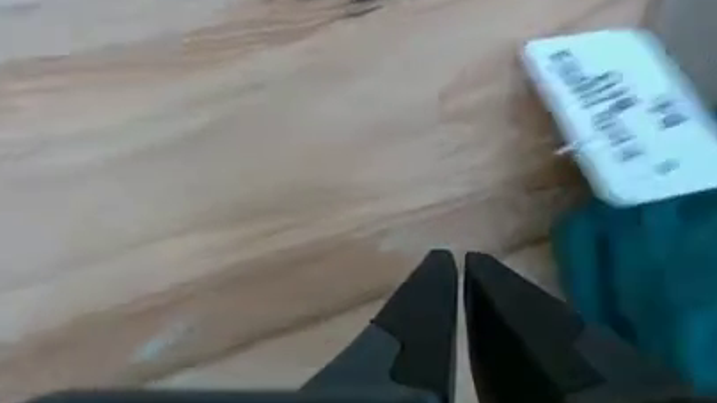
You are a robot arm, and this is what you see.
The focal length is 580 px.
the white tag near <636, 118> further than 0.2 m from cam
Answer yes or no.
No
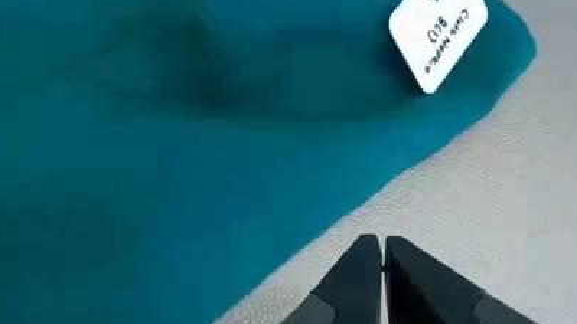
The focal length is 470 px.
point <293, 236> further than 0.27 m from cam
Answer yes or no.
No
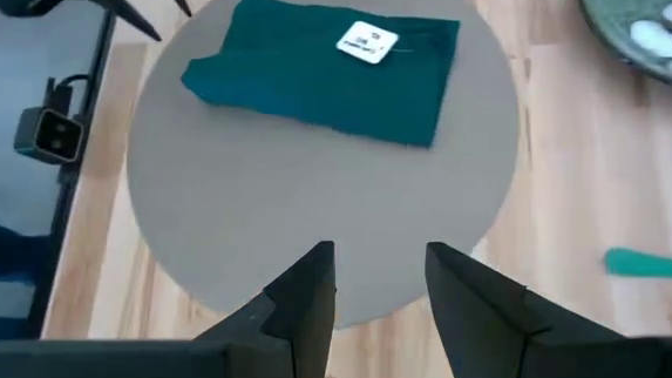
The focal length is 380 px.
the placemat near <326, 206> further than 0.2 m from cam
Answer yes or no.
Yes
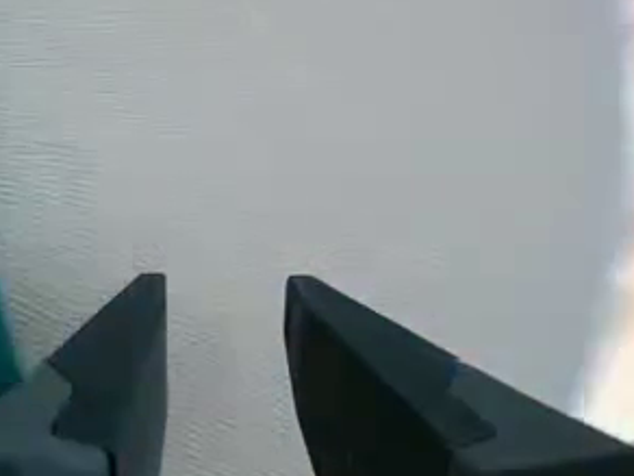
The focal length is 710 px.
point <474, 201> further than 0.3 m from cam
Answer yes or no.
No
